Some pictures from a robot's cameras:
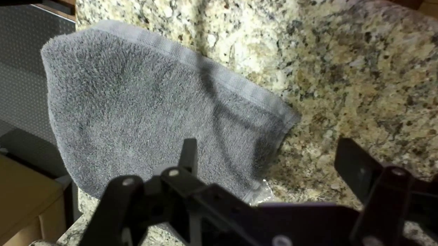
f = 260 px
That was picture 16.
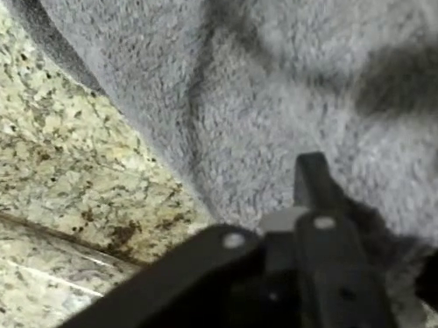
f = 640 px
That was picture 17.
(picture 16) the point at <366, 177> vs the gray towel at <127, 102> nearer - the point at <366, 177>
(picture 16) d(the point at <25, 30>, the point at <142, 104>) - 57 inches
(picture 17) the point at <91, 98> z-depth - 18 inches
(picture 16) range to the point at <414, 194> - 4 inches
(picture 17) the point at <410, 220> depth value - 6 inches
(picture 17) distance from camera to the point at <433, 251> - 5 inches
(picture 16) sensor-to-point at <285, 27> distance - 10 inches
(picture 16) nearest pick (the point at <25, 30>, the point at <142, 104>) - the point at <142, 104>
